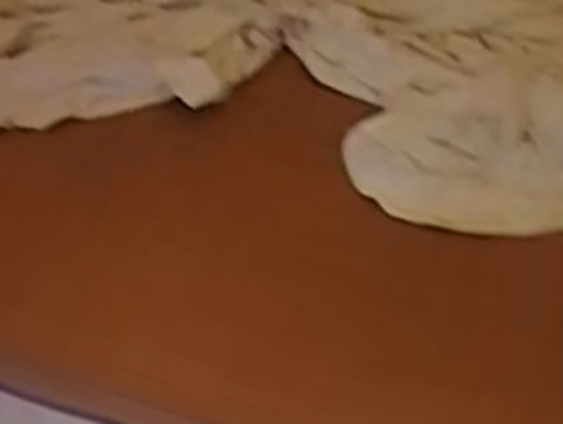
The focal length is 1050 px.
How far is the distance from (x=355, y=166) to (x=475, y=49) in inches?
11.67

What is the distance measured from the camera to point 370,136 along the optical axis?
183.5 centimetres

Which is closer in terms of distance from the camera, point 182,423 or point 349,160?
point 182,423

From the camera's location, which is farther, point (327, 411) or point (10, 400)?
point (327, 411)

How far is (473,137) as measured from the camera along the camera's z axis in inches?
73.37

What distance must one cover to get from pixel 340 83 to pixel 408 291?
1.355 ft

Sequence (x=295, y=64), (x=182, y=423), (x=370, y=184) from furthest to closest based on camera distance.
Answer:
1. (x=295, y=64)
2. (x=370, y=184)
3. (x=182, y=423)

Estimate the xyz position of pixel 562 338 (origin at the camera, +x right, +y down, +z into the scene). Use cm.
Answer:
(48.1, 21.7, 177.5)

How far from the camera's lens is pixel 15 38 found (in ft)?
6.799

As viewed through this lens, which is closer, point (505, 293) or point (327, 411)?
point (505, 293)

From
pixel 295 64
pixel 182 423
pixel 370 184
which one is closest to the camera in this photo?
pixel 182 423

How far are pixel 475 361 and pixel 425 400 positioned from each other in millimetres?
140

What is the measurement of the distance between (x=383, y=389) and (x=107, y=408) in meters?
0.558

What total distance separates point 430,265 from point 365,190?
172mm

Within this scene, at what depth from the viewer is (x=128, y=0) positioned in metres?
2.104

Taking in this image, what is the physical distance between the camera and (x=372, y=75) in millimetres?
1908

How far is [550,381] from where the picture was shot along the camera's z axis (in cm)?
181.1

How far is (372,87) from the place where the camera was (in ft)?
6.269

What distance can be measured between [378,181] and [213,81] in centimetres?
34.7

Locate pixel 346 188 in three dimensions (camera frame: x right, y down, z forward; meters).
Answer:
(0.114, -0.041, 1.830)

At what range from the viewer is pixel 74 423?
1642mm

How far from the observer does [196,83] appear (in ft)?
6.191

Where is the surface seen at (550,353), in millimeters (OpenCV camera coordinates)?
(467, 245, 1796)
